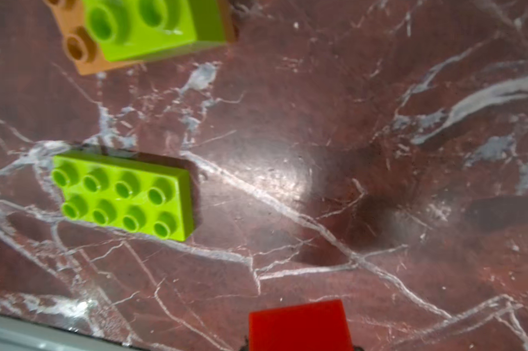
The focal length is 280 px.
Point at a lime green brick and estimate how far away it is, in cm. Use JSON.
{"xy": [133, 195], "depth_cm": 12.4}
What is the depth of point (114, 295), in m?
0.178
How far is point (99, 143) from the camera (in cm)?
13.2
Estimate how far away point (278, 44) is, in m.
0.099
